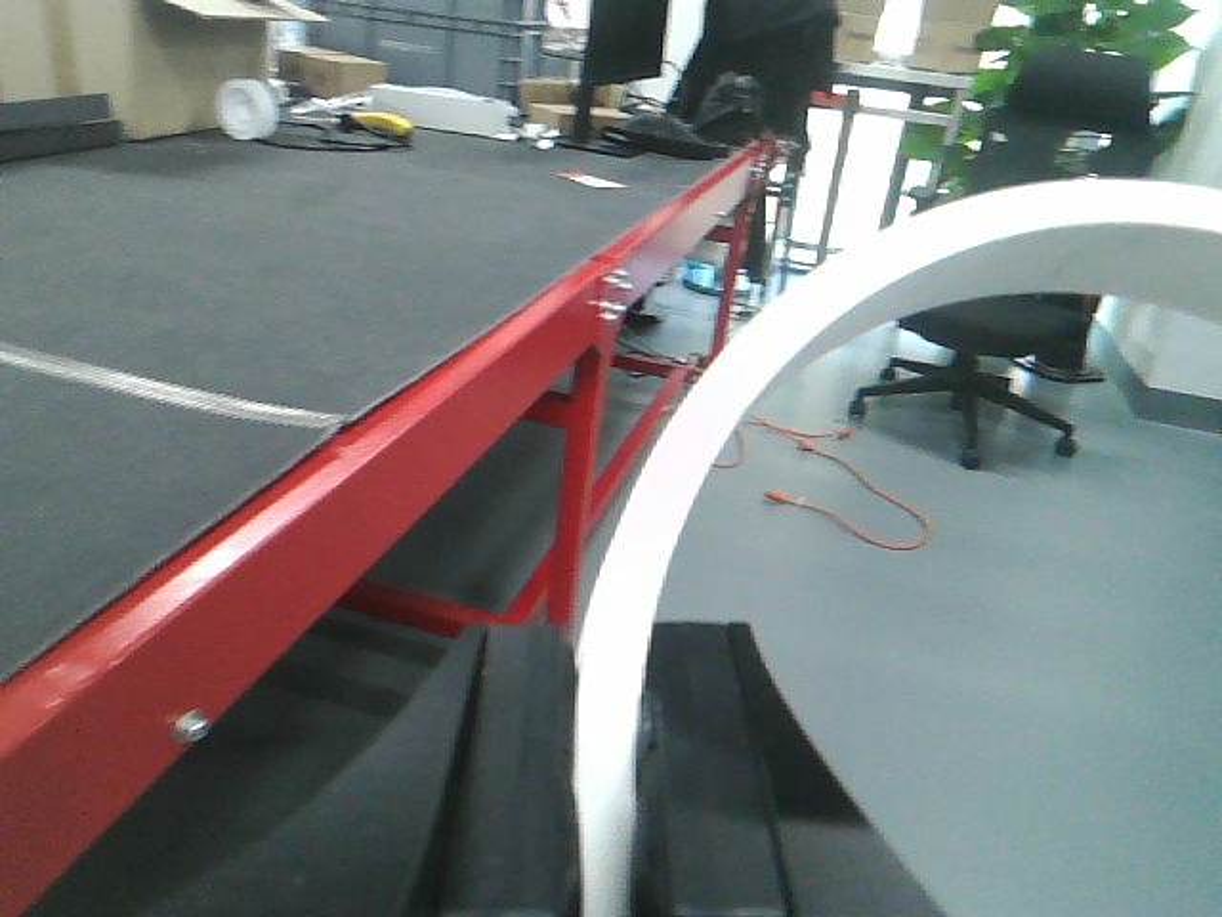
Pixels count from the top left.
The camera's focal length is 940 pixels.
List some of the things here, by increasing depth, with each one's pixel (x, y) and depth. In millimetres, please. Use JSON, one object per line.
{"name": "cardboard box", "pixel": [161, 63], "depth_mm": 1682}
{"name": "white tape roll", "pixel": [245, 107], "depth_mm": 1817}
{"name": "yellow black tool", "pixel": [394, 127], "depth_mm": 2038}
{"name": "white box", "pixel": [447, 109], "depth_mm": 2238}
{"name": "cardboard box", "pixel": [558, 117], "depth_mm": 2372}

